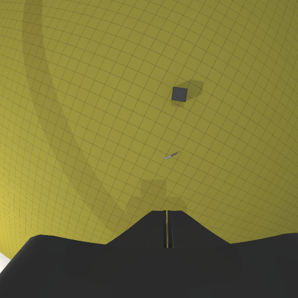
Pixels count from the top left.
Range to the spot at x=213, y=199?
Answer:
Approximately 32.9cm.
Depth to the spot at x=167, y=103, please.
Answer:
28.4cm.
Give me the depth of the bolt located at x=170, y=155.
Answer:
The camera is 30.5cm from the bolt located at x=170, y=155.
